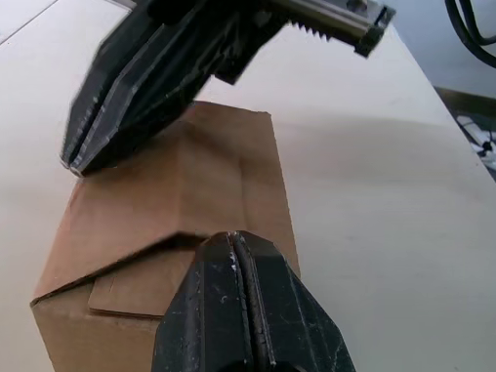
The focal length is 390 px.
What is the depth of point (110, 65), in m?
0.113
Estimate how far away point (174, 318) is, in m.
0.067
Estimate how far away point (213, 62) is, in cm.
12.9
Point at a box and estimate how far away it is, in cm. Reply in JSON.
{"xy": [205, 180], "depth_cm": 11.9}
